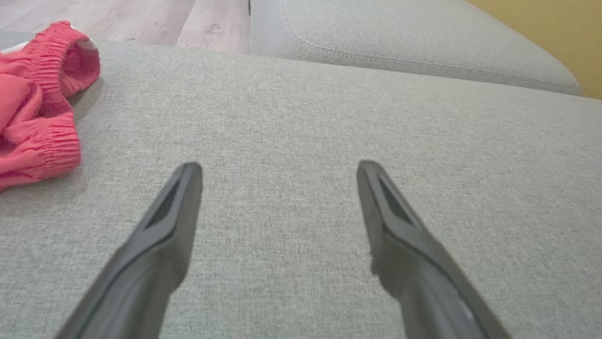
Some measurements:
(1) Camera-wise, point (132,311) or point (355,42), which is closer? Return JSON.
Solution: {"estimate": "point (132,311)"}
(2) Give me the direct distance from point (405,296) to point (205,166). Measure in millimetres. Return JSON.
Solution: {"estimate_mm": 171}
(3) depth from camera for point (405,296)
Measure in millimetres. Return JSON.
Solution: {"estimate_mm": 81}
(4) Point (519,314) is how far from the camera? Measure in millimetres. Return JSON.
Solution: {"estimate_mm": 196}
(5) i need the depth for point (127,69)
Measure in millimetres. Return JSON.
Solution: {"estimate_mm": 322}
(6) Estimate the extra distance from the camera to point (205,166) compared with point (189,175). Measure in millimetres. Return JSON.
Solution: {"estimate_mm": 137}
